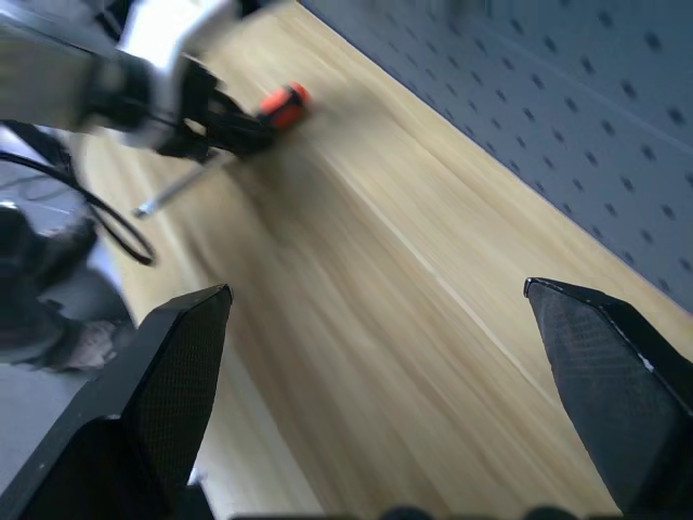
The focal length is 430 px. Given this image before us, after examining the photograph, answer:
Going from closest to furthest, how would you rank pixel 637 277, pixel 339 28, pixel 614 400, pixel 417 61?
pixel 614 400, pixel 637 277, pixel 417 61, pixel 339 28

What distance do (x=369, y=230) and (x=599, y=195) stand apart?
148 millimetres

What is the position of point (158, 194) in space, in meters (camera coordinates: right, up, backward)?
(-0.162, 0.058, -0.374)

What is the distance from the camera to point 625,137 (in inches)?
8.48

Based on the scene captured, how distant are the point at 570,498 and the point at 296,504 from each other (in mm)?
151

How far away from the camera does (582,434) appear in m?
0.083

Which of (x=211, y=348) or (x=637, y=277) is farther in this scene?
(x=637, y=277)

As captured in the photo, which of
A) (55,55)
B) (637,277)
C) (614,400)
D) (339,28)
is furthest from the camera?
(339,28)

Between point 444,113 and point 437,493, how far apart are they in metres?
0.276

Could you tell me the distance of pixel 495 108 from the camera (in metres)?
0.290

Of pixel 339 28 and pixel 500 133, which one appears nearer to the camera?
pixel 500 133

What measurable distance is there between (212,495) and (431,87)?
0.331m

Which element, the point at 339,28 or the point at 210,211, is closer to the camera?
the point at 210,211

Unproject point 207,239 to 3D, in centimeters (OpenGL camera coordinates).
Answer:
(-10.8, 1.6, -34.1)

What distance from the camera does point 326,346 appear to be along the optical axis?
283 mm

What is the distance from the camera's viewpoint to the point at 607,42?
0.636 ft

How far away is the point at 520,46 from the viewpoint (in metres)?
0.238

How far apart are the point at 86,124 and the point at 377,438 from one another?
0.835 ft

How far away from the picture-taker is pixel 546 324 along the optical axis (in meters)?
0.097

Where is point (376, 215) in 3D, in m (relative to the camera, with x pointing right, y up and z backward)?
(0.025, 0.034, -0.321)

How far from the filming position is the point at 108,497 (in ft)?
0.199

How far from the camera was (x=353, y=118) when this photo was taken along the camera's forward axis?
14.70 inches

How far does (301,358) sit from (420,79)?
0.242 metres
